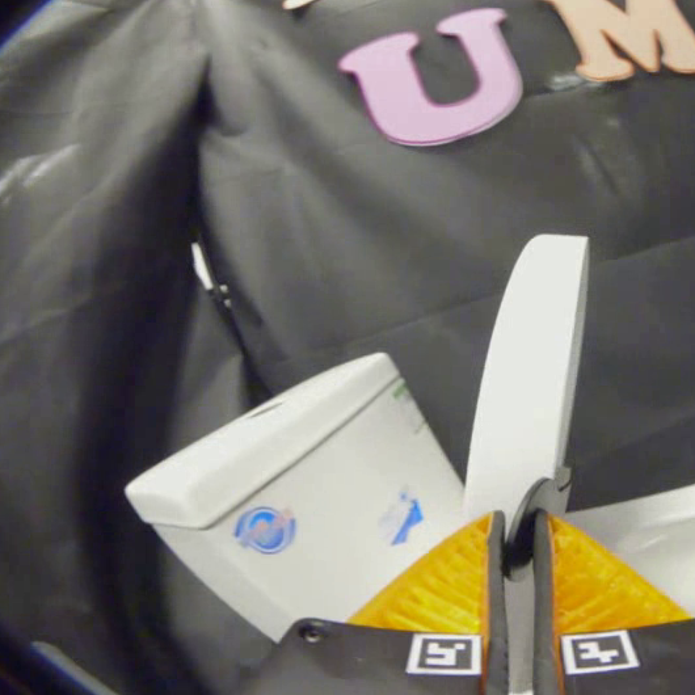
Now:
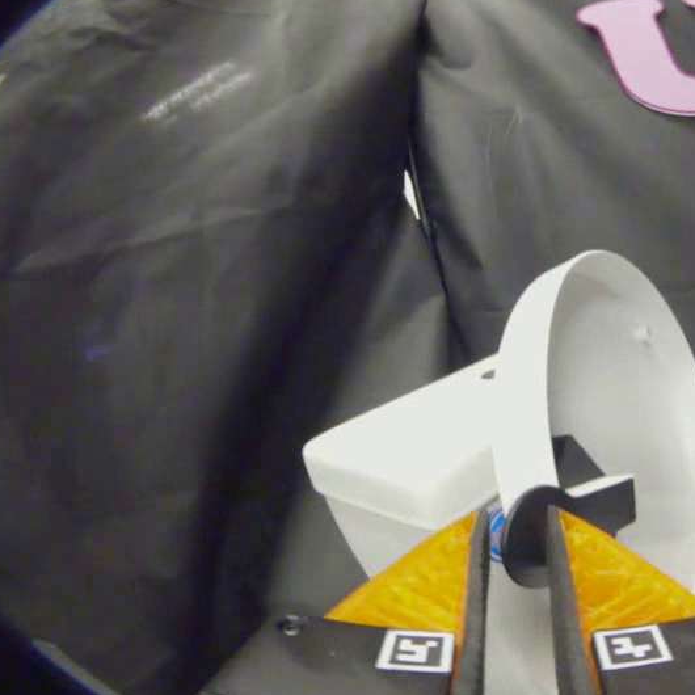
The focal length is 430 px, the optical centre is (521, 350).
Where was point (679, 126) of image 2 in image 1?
[432, 155]
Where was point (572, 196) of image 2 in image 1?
[336, 241]
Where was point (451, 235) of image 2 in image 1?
[238, 297]
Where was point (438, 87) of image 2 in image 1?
[216, 157]
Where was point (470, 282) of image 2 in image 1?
[259, 338]
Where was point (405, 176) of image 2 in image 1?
[194, 249]
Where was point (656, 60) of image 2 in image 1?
[407, 96]
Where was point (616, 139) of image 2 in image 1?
[370, 180]
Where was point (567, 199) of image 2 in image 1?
[332, 246]
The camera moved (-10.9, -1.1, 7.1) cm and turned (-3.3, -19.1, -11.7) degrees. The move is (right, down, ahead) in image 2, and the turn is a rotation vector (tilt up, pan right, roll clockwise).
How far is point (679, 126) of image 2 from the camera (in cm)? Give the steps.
Match in image 1: (432, 155)
Lens distortion: too large to triangulate
Depth by eye ≈ 54.3 cm
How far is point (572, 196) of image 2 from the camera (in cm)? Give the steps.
Match in image 1: (336, 241)
Lens distortion: too large to triangulate
Depth by eye ≈ 61.4 cm
